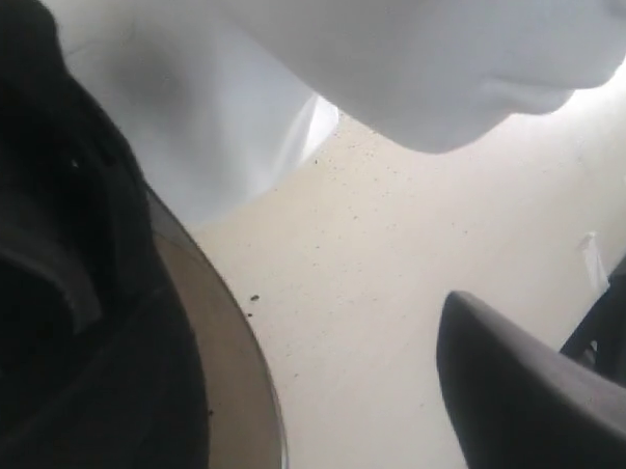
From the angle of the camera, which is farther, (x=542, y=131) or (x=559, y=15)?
(x=542, y=131)

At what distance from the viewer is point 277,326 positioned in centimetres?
30.3

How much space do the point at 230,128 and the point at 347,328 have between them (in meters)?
0.15

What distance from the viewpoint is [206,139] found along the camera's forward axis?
23.3 centimetres

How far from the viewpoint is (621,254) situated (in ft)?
1.46

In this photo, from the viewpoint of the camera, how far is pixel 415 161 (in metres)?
0.38

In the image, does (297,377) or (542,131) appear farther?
(542,131)

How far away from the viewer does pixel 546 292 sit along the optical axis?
402 mm

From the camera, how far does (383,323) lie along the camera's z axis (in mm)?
332

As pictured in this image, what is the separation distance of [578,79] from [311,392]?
0.746 feet

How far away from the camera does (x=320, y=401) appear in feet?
0.99

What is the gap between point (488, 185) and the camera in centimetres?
40.7

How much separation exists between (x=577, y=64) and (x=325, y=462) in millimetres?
246

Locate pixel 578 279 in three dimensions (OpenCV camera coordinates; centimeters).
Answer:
(21.7, 3.7, 42.0)

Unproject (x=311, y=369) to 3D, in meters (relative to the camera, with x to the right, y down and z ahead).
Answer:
(-0.001, 0.079, 0.304)

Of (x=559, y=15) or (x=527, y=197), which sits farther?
(x=527, y=197)

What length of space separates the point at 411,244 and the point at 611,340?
0.638 feet

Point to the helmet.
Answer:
[59, 302]
